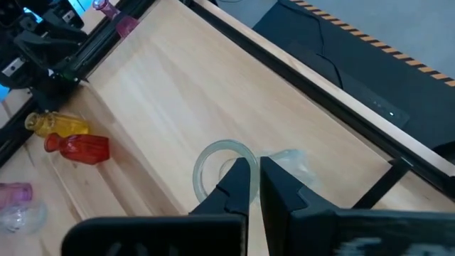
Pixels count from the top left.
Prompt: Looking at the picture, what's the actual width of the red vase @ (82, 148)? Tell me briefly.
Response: Probably around 5.3 cm.

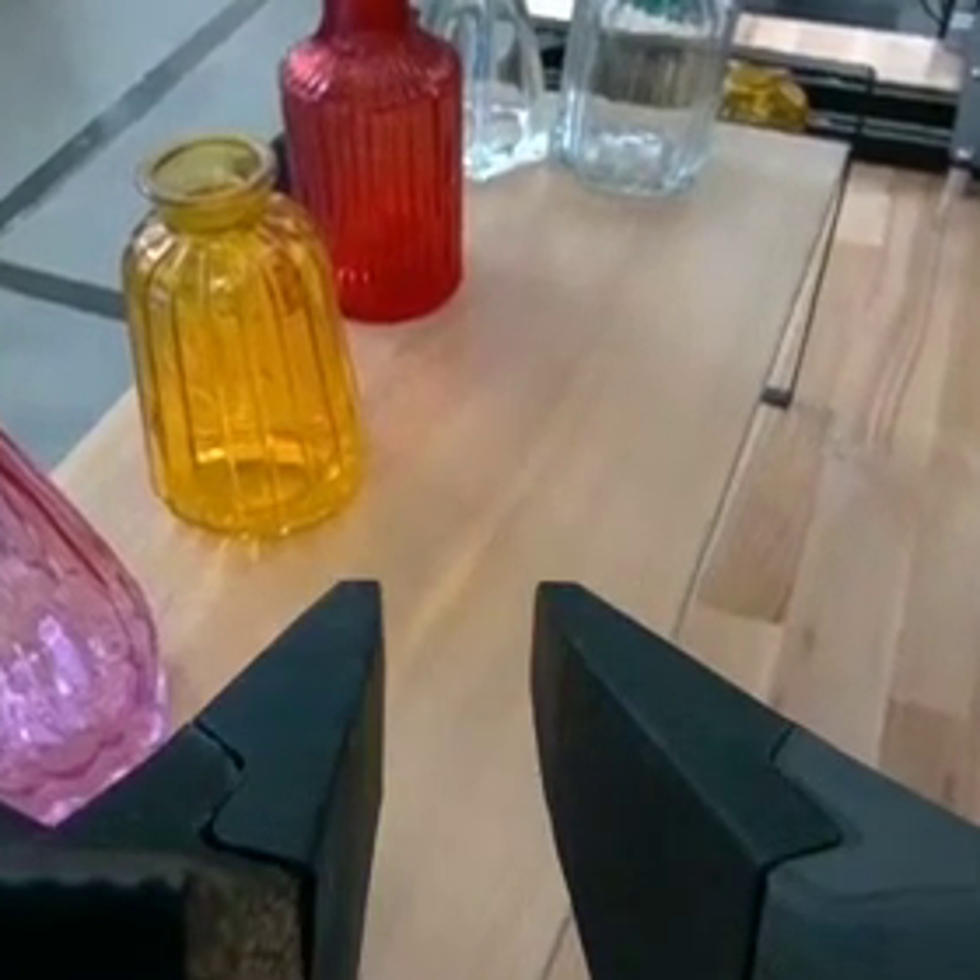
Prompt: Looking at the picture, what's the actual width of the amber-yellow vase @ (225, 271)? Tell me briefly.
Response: Probably around 5.6 cm.

